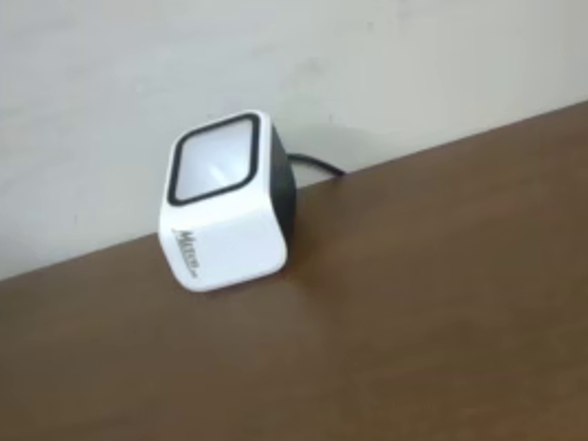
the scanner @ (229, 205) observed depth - 51 cm
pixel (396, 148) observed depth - 62 cm
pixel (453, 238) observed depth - 48 cm
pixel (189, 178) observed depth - 55 cm
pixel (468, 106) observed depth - 60 cm
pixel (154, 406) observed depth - 44 cm
